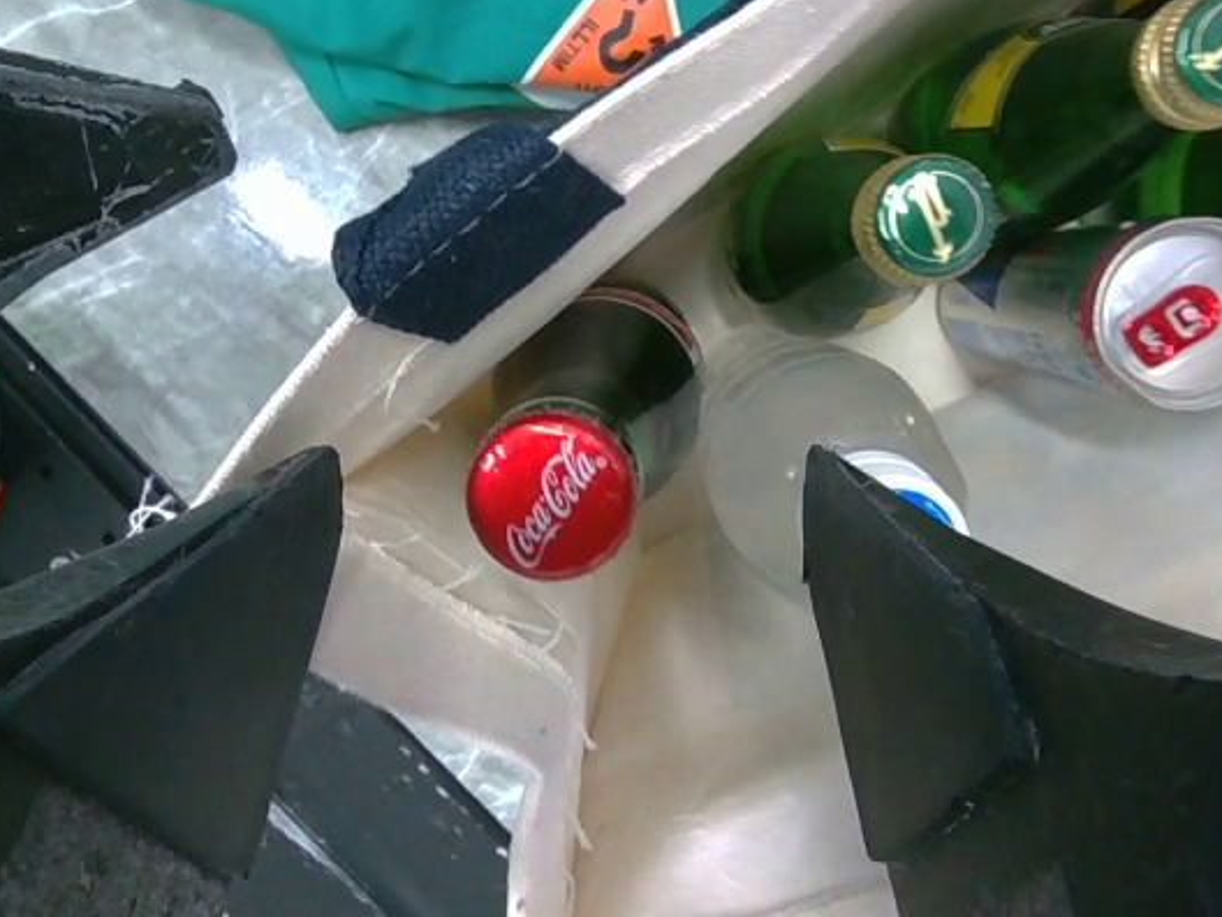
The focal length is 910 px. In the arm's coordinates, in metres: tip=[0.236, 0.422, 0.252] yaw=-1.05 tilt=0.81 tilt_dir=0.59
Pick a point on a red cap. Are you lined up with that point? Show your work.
Red cap: pixel (551, 487)
Spot straight below the gripper: (566, 468)
Error right in the image ~ -0.001 m
Error up in the image ~ -0.002 m
Image right, in the arm's axes = (cos(yaw), sin(yaw)) = (cos(-1.05), sin(-1.05)) = (0.498, -0.867)
Image up, in the arm's axes = (-sin(yaw), cos(yaw)) = (0.867, 0.498)
Move = error right * image right + error up * image up = -0.001 * (0.498, -0.867) + (-0.002) * (0.867, 0.498) = (-0.002, 0.000) m
Target = tip + move = (0.236, 0.422) + (-0.002, 0.000) = (0.234, 0.422) m
Distance to move = sqrt((-0.002)**2 + 0.000**2) = 0.002 m
Lined up (within 0.02 m)? 0.002 < 0.02, so yes
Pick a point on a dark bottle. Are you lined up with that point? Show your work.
Dark bottle: pixel (609, 373)
Spot straight below the gripper: (566, 468)
Error right in the image ~ 0.004 m
Error up in the image ~ 0.011 m
Image right, in the arm's axes = (cos(yaw), sin(yaw)) = (cos(-1.05), sin(-1.05)) = (0.498, -0.867)
Image up, in the arm's axes = (-sin(yaw), cos(yaw)) = (0.867, 0.498)
Move = error right * image right + error up * image up = 0.004 * (0.498, -0.867) + 0.011 * (0.867, 0.498) = (0.012, 0.002) m
Target = tip + move = (0.236, 0.422) + (0.012, 0.002) = (0.248, 0.424) m
Distance to move = sqrt(0.012**2 + 0.002**2) = 0.012 m
Lined up (within 0.02 m)? 0.012 < 0.02, so yes
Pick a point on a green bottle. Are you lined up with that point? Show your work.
Green bottle: pixel (913, 211)
Spot straight below the gripper: (566, 468)
Error right in the image ~ 0.068 m
Error up in the image ~ 0.045 m
Image right, in the arm's axes = (cos(yaw), sin(yaw)) = (cos(-1.05), sin(-1.05)) = (0.498, -0.867)
Image up, in the arm's axes = (-sin(yaw), cos(yaw)) = (0.867, 0.498)
Move = error right * image right + error up * image up = 0.068 * (0.498, -0.867) + 0.045 * (0.867, 0.498) = (0.073, -0.037) m
Target = tip + move = (0.236, 0.422) + (0.073, -0.037) = (0.309, 0.385) m
Distance to move = sqrt(0.073**2 + (-0.037)**2) = 0.082 m
Lined up (within 0.02 m)? 0.082 >= 0.02, so no
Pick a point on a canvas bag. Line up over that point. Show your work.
Canvas bag: pixel (656, 686)
Spot straight below the gripper: (566, 468)
Error right in the image ~ 0.013 m
Error up in the image ~ -0.087 m
Image right, in the arm's axes = (cos(yaw), sin(yaw)) = (cos(-1.05), sin(-1.05)) = (0.498, -0.867)
Image up, in the arm's axes = (-sin(yaw), cos(yaw)) = (0.867, 0.498)
Move = error right * image right + error up * image up = 0.013 * (0.498, -0.867) + (-0.087) * (0.867, 0.498) = (-0.069, -0.055) m
Target = tip + move = (0.236, 0.422) + (-0.069, -0.055) = (0.167, 0.367) m
Distance to move = sqrt((-0.069)**2 + (-0.055)**2) = 0.088 m
Lined up to begin with (within 0.02 m)? 0.088 >= 0.02, so no
